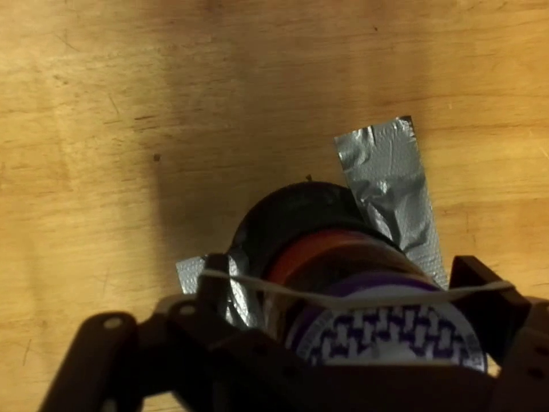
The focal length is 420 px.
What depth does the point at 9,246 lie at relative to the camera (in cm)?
24.9

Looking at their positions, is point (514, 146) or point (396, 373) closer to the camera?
point (396, 373)

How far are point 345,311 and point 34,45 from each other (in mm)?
224

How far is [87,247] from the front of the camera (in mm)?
254

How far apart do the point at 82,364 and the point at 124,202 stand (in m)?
0.17

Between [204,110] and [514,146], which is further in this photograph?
[514,146]

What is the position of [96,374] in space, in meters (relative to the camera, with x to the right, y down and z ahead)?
(-0.037, 0.035, 0.086)

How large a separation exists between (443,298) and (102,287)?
205 mm

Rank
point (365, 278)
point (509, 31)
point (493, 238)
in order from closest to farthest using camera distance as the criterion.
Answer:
1. point (365, 278)
2. point (509, 31)
3. point (493, 238)

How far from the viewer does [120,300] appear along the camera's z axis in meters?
0.26

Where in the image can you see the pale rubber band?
(329, 300)

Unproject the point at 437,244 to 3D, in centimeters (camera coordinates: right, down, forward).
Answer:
(10.6, 2.5, 27.7)

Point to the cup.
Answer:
(293, 214)

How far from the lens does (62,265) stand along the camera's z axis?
0.25 metres

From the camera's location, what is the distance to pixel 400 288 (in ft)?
0.46

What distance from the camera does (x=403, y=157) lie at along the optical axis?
266 millimetres

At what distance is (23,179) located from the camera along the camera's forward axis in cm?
24.4

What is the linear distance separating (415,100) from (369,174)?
52mm

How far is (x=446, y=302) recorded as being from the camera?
137mm
